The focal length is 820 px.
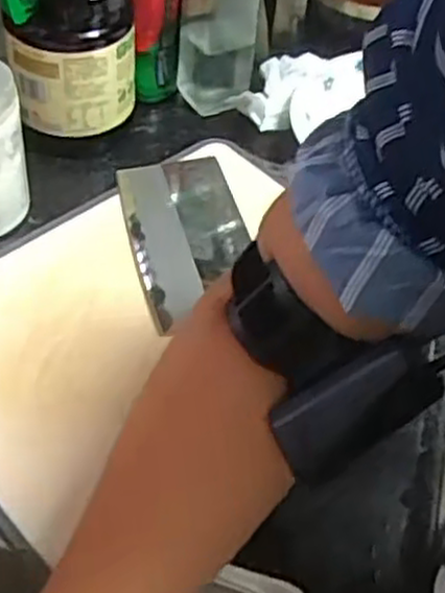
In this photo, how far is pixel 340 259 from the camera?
0.999ft

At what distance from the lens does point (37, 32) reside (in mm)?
619

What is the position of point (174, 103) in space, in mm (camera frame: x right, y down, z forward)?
(-46, -187, 786)

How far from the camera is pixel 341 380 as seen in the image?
1.131ft

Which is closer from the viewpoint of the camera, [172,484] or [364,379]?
[364,379]

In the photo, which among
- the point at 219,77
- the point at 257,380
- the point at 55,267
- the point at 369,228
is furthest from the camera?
the point at 219,77

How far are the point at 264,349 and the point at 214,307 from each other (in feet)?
0.117

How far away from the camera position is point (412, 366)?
334mm

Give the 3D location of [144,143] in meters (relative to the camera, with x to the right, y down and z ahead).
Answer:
(-0.071, -0.139, 0.740)

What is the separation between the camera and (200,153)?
692mm

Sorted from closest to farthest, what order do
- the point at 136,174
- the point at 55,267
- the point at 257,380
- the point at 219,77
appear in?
the point at 257,380 → the point at 55,267 → the point at 136,174 → the point at 219,77

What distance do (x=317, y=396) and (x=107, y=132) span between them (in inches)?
16.77

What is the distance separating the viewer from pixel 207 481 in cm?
39.4

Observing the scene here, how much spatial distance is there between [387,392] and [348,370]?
1.8cm

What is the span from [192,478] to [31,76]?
0.397 meters

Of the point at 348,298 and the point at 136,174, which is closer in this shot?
the point at 348,298

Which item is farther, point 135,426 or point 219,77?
point 219,77

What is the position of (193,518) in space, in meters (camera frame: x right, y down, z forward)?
(-0.013, 0.103, 0.395)

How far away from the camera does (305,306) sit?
0.352 meters

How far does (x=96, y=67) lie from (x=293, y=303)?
0.370 meters

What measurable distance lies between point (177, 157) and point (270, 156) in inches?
3.30

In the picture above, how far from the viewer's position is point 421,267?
28.7cm

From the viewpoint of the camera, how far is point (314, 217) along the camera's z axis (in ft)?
0.997
